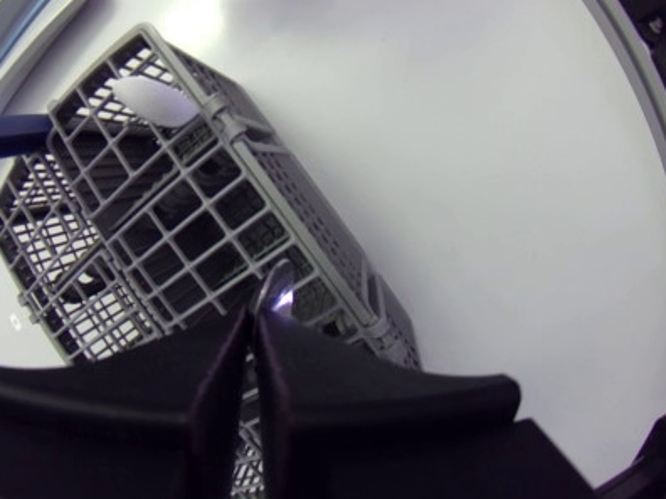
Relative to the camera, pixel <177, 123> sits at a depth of 117 mm.
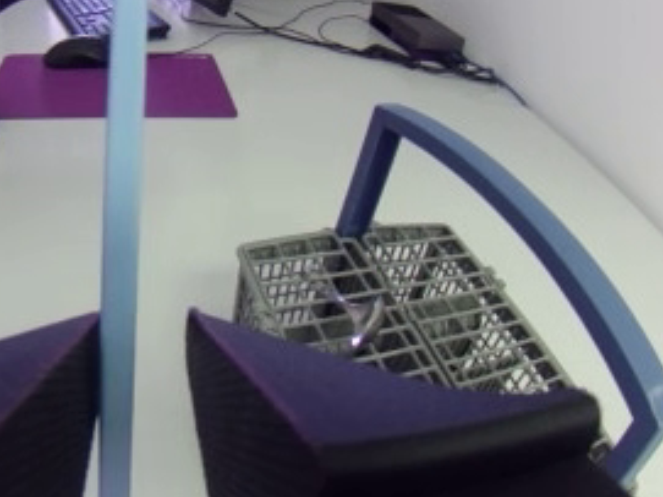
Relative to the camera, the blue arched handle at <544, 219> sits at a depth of 200 mm.
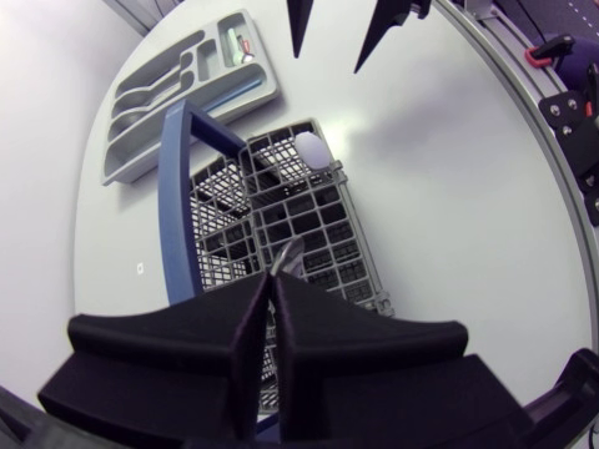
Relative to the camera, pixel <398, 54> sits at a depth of 340 mm.
